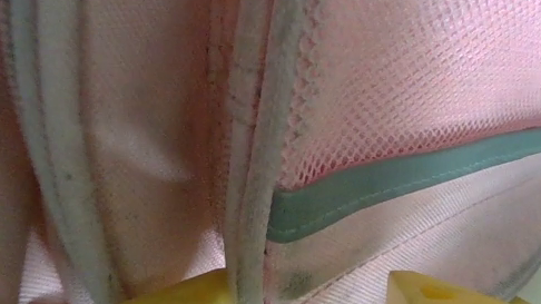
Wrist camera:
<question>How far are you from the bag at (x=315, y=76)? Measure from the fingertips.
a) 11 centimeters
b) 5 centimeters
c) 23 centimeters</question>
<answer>b) 5 centimeters</answer>
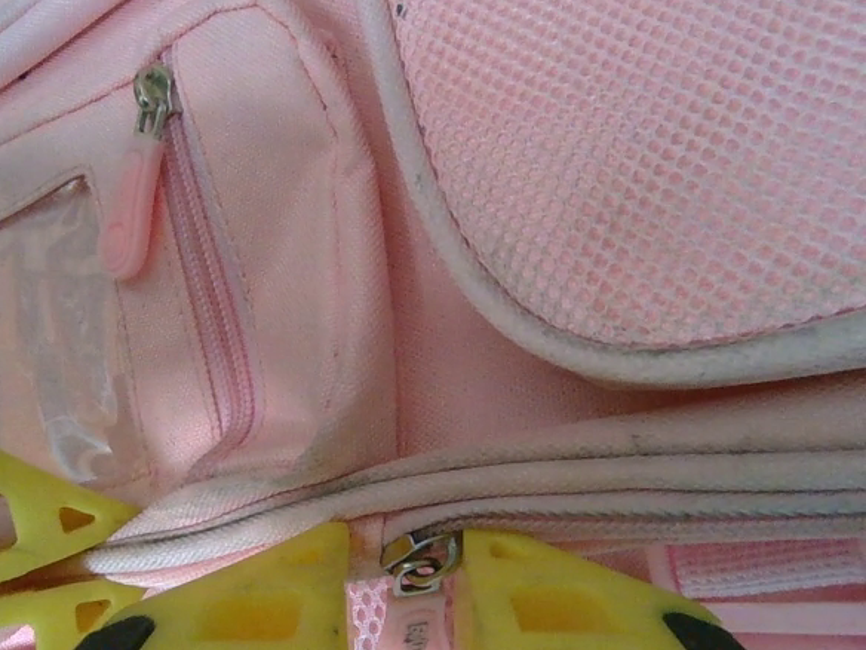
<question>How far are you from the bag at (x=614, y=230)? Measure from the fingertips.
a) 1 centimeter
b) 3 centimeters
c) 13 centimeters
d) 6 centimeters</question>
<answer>d) 6 centimeters</answer>
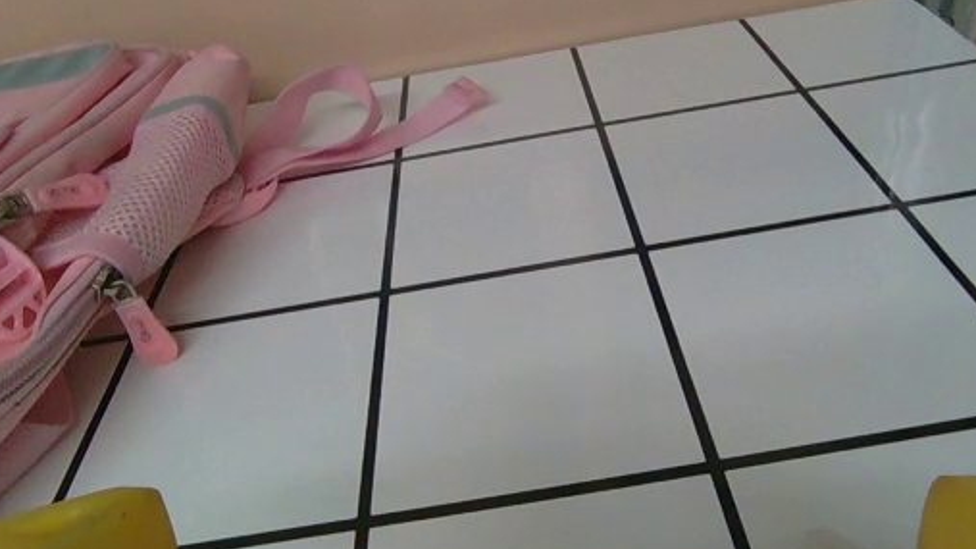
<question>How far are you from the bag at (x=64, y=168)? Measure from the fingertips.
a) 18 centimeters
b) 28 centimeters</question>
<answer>b) 28 centimeters</answer>
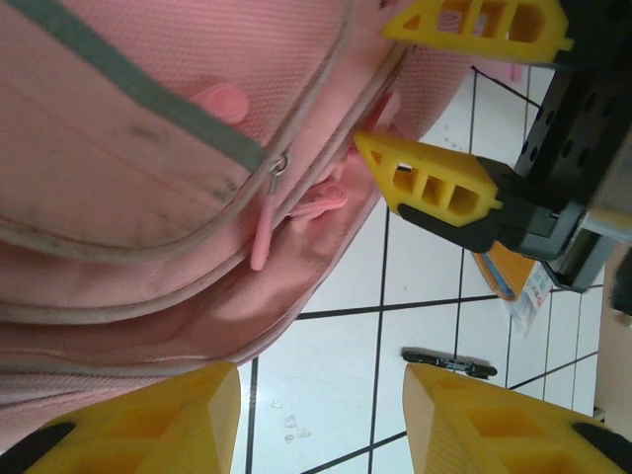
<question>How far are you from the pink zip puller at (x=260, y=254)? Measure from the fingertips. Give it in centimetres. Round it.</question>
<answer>6 centimeters</answer>
